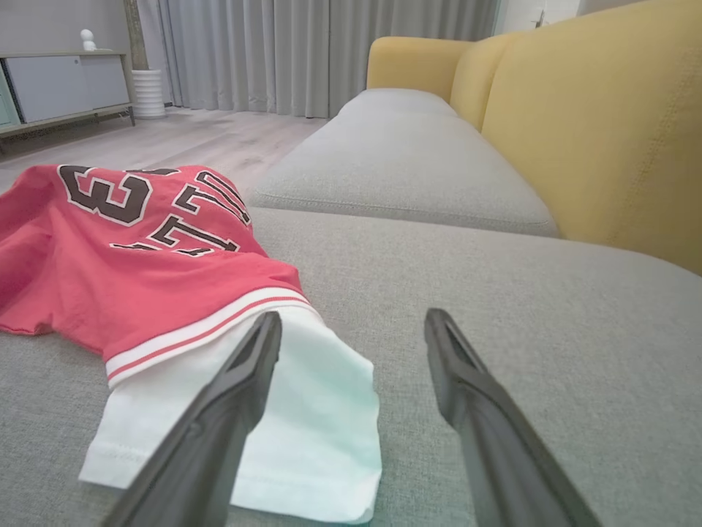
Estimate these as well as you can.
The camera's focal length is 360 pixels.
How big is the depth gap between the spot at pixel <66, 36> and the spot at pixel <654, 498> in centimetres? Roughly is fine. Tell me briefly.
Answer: Just about 231 cm.
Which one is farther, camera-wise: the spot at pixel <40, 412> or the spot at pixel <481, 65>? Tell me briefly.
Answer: The spot at pixel <481, 65>.
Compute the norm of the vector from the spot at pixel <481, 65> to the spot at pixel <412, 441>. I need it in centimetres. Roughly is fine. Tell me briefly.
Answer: Looks like 185 cm.
